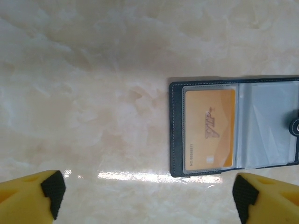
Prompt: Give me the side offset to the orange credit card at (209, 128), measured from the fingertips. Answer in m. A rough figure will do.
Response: right: 0.07

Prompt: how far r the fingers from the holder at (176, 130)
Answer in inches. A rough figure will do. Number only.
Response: 4

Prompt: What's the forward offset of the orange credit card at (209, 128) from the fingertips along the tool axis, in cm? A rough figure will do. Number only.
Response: 10

